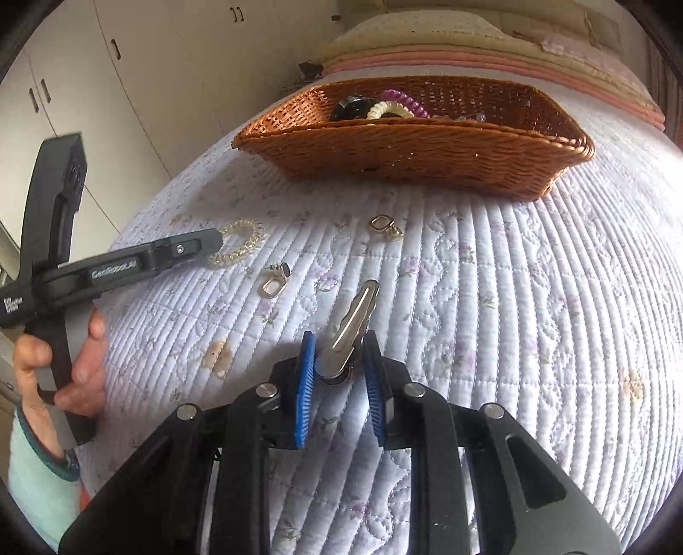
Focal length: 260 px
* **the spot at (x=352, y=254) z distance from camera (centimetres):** 16.1
